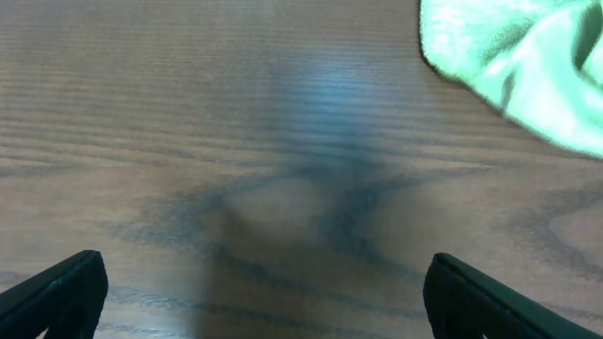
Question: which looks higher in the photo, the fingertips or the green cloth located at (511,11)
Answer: The green cloth located at (511,11)

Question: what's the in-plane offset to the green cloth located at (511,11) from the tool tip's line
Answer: Right: 18.4cm, then up: 5.0cm

